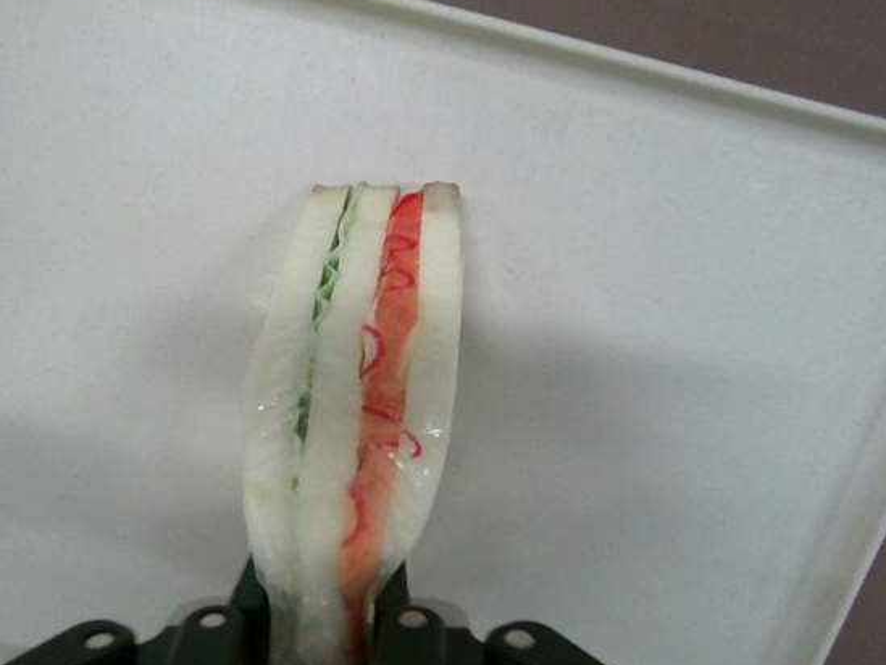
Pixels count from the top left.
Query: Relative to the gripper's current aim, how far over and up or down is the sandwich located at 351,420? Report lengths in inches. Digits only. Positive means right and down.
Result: [+0.2, -1.8]
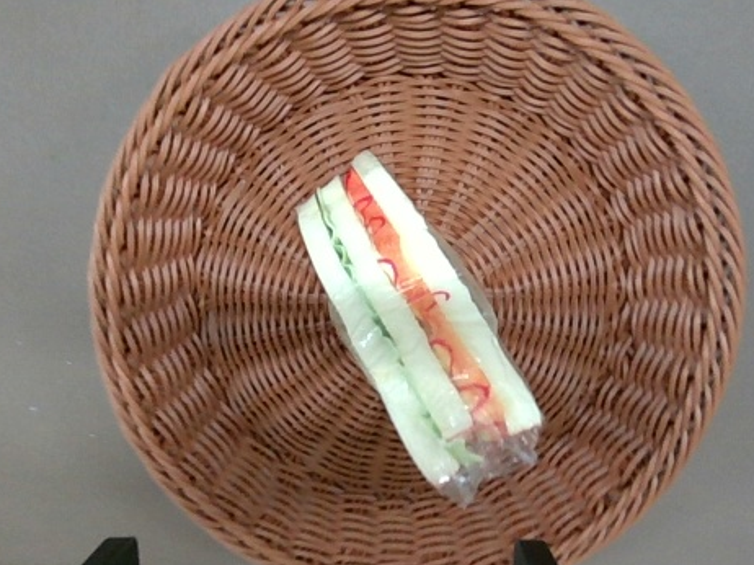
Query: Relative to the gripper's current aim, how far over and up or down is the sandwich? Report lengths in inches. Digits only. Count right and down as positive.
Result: [+1.1, -1.9]
